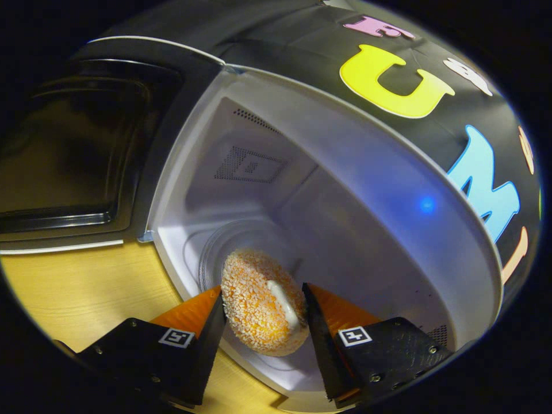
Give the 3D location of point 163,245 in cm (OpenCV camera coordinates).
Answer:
(-12.6, 4.9, 17.6)

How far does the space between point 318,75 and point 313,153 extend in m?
0.586

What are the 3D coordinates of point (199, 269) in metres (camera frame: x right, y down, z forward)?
(-0.083, 0.079, 0.181)

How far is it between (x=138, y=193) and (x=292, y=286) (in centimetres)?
16.8

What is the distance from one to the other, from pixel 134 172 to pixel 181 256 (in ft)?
0.373

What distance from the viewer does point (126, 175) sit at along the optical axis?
12.5 centimetres

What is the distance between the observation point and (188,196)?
189mm

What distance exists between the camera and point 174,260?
0.559 ft

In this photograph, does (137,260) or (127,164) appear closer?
(127,164)

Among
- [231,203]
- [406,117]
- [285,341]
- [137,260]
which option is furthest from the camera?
[406,117]

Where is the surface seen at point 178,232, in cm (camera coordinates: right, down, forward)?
(-11.7, 3.5, 19.9)

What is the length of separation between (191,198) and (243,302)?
0.473 feet

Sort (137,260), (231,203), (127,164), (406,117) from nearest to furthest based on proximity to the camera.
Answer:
(127,164) < (137,260) < (231,203) < (406,117)

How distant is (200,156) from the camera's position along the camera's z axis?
15.4cm

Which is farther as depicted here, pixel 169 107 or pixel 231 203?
pixel 231 203

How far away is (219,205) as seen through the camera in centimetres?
24.4

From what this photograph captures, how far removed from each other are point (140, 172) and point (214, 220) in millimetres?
130

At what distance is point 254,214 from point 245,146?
139mm

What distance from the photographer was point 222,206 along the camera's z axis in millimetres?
251

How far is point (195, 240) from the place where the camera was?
0.207 metres

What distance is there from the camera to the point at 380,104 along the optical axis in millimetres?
375

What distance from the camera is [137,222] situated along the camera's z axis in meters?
0.167

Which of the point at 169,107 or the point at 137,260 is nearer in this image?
the point at 169,107
